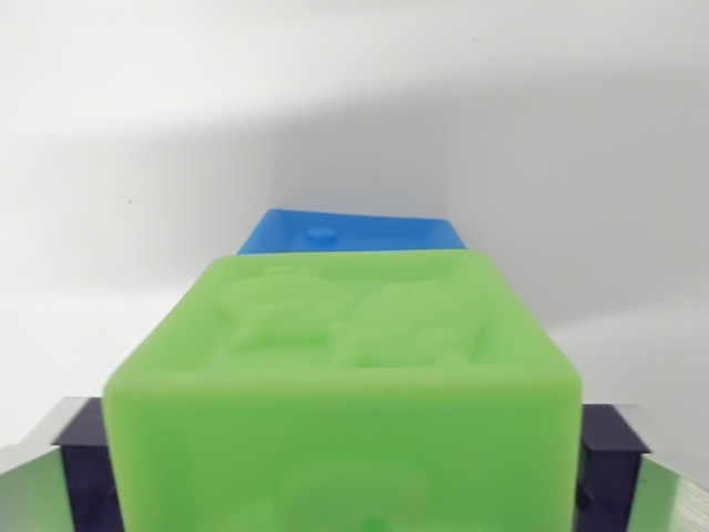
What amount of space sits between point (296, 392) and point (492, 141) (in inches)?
4.36

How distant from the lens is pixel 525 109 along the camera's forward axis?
0.505 ft

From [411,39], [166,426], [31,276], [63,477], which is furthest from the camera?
[31,276]

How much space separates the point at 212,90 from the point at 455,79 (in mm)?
66

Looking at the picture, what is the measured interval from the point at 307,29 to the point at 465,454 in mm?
120

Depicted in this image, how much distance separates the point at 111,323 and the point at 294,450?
0.12 meters

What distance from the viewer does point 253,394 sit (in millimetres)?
68

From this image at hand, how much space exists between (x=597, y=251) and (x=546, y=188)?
0.02 meters

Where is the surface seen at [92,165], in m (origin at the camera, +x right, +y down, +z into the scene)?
(-0.077, -0.029, 0.160)

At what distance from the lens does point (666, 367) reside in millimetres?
175

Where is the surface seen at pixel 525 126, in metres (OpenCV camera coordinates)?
(0.045, -0.039, 0.155)

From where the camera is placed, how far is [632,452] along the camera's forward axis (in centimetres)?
8.9

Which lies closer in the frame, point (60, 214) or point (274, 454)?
point (274, 454)

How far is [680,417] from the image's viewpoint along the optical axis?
17.9 centimetres

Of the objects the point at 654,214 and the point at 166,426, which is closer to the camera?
the point at 166,426

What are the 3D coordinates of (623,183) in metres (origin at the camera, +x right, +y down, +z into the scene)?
(0.073, -0.024, 0.159)

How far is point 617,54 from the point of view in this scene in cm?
14.9

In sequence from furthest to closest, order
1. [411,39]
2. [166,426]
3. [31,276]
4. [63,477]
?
[31,276] → [411,39] → [63,477] → [166,426]

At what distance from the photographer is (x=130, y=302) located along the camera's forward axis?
0.17 meters

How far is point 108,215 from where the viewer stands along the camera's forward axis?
16.4cm

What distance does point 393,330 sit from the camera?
81 millimetres

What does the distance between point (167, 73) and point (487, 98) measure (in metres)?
0.09

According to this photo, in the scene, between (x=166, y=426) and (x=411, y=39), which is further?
(x=411, y=39)
